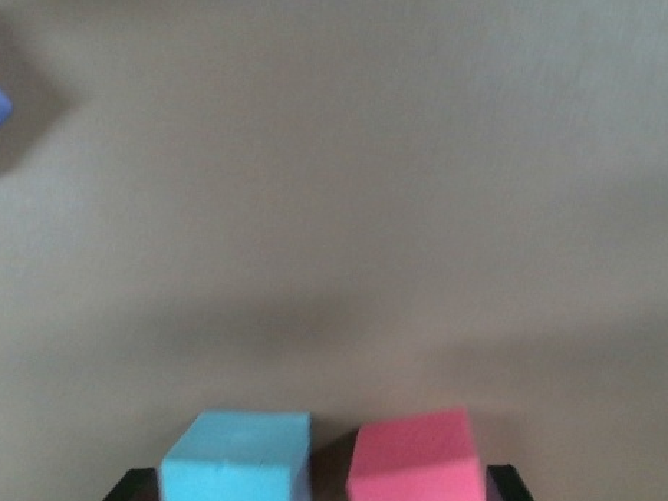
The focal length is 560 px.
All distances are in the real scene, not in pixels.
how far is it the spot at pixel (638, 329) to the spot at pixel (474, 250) about 0.094 m
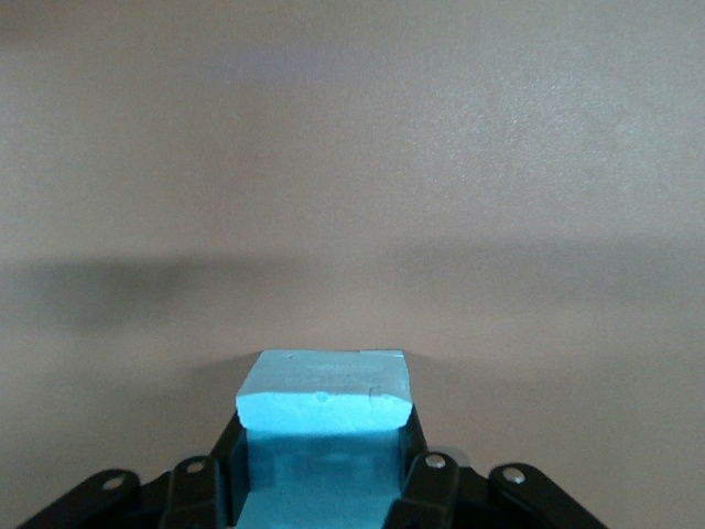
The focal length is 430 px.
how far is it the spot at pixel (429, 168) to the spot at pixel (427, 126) about 0.017 m
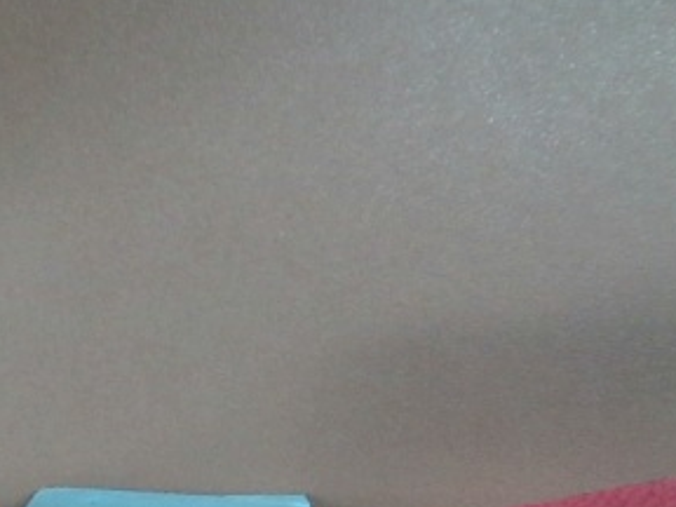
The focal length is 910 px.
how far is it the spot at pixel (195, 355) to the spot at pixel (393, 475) about 0.053 m
